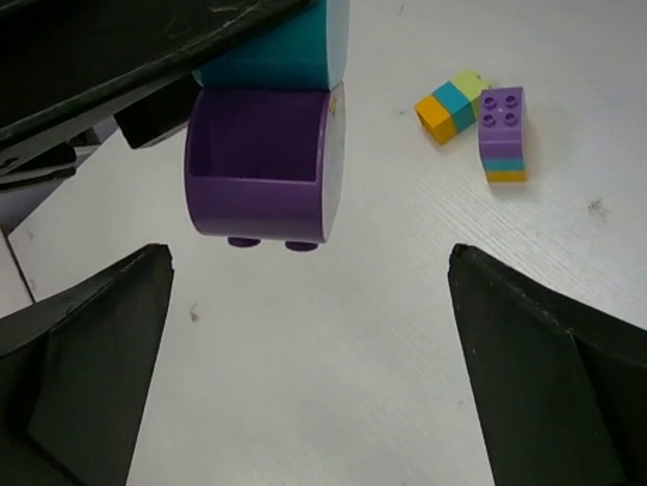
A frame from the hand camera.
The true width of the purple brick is 3.3 cm.
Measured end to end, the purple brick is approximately 5.7 cm.
